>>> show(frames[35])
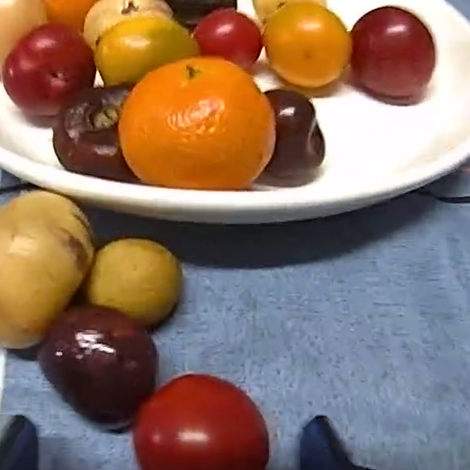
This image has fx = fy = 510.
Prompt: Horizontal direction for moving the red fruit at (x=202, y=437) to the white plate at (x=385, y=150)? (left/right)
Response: Right.

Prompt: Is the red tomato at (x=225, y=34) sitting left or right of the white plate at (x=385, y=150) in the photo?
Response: Left.

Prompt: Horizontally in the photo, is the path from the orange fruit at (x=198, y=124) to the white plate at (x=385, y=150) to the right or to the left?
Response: Right.

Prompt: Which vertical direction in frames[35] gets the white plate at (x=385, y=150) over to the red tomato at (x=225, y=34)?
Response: Up.

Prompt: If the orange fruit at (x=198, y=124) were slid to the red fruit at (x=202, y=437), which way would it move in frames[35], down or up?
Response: Down.

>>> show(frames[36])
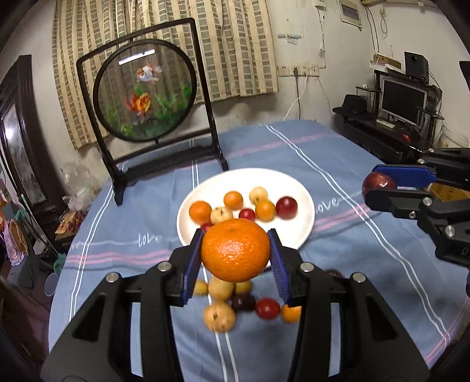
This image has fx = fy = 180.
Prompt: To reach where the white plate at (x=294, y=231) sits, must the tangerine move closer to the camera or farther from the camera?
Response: Farther.

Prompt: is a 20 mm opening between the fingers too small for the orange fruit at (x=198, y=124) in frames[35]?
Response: Yes.

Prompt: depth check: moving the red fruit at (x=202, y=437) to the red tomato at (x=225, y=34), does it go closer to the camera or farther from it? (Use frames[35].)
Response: Farther.

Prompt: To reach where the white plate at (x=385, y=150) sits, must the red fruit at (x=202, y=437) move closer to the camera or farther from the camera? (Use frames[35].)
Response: Farther.

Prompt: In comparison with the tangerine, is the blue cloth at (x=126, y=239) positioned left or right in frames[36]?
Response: Left.

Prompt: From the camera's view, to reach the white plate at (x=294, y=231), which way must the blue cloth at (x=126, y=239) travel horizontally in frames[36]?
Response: Right.

